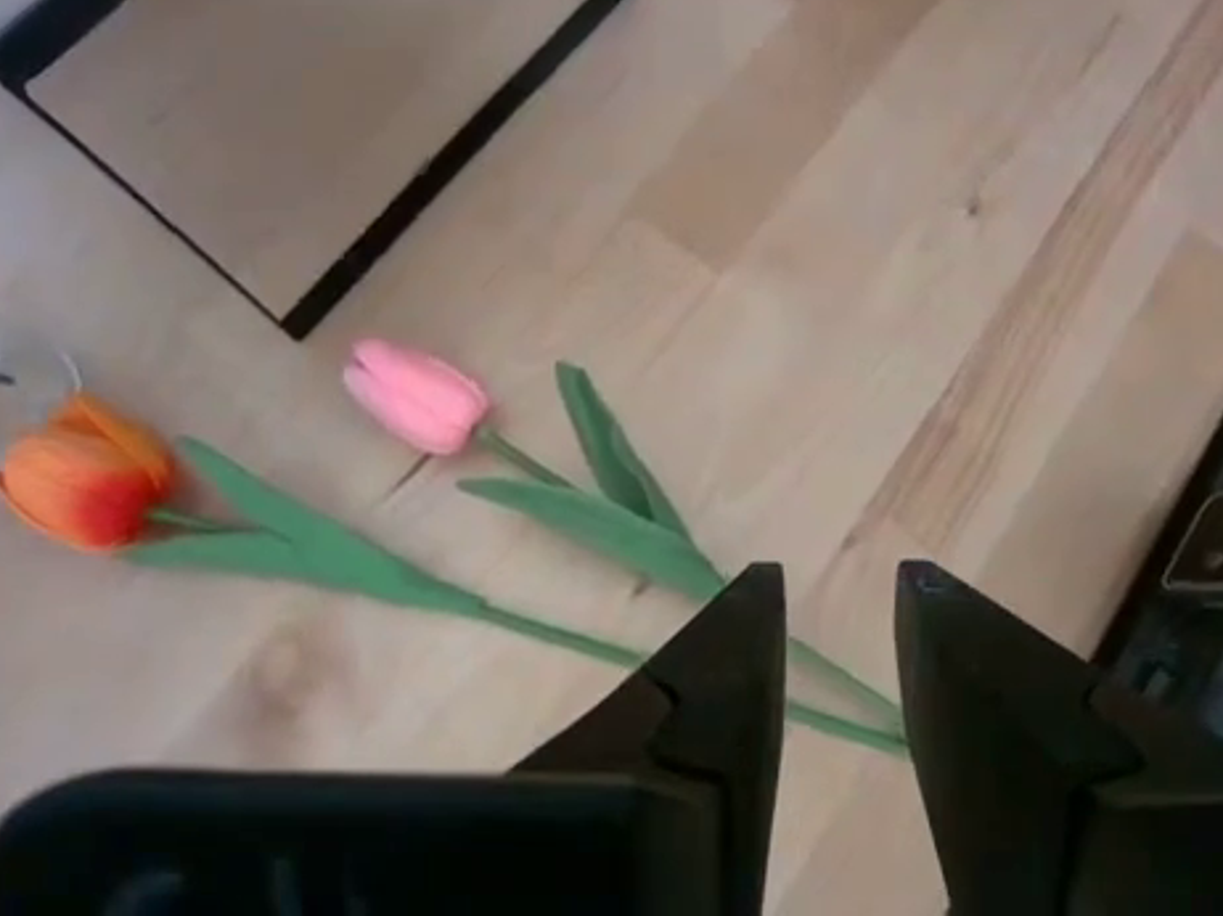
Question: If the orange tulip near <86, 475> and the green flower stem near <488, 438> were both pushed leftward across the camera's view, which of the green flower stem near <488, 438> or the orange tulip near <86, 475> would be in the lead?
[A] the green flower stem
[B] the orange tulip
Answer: B

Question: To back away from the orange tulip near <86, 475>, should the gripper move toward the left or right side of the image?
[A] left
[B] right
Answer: B

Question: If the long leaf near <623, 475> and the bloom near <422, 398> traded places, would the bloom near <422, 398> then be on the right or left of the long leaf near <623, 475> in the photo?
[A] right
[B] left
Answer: A

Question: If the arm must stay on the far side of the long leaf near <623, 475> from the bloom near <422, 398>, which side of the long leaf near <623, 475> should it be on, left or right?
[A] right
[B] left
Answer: A

